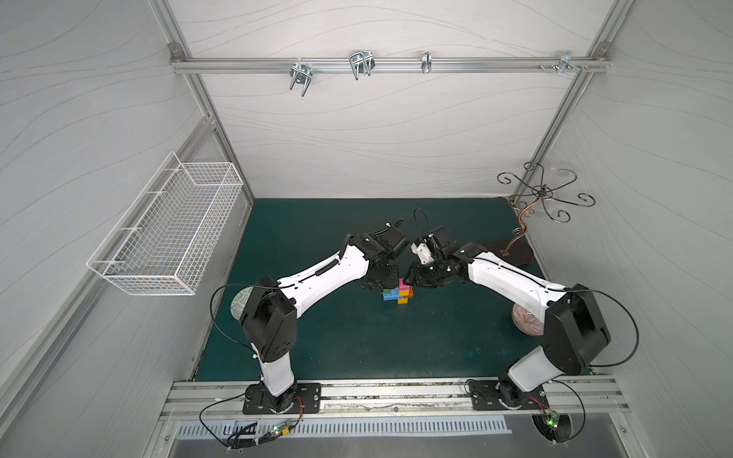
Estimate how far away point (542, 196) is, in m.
0.809
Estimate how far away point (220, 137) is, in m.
0.994
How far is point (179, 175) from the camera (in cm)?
76.4
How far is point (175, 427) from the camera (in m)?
0.711
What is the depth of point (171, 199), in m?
0.738
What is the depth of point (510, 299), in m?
0.551
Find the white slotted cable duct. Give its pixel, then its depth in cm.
(187, 428), 71.1 cm
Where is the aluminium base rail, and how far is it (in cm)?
(193, 395), 78.3 cm
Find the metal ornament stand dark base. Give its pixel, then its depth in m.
(517, 248), 1.019 m
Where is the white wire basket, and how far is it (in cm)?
(160, 244), 69.1 cm
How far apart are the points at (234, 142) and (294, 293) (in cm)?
80.7
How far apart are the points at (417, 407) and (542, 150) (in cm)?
98.0
